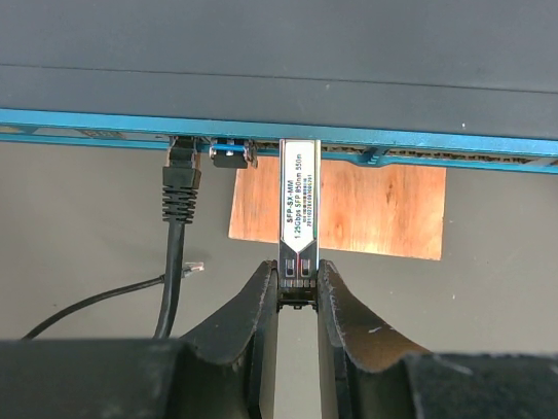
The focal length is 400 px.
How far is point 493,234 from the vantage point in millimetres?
423

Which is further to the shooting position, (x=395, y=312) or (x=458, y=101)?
(x=395, y=312)

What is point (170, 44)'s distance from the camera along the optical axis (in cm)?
14.2

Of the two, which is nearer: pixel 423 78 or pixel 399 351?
pixel 399 351

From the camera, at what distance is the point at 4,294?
432 millimetres

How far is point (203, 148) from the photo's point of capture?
0.554ft

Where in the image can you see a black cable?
[175, 250]

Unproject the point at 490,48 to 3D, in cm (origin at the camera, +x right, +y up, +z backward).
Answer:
(7.2, 5.5, -13.4)

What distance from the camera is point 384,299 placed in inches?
16.42

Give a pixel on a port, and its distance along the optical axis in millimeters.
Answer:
[232,147], 145 millimeters

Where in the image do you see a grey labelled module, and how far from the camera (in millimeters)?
(299, 203), 135 millimeters

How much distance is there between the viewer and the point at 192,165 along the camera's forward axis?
0.162 m

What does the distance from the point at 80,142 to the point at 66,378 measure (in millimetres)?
169

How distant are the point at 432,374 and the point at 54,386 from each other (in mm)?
30

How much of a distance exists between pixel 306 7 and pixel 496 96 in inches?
2.81

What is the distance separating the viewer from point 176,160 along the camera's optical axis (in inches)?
6.36

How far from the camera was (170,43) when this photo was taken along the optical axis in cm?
14.2

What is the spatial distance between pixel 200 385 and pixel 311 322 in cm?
38.7

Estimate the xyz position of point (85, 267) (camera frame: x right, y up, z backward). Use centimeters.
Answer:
(-20.6, -6.1, -43.3)
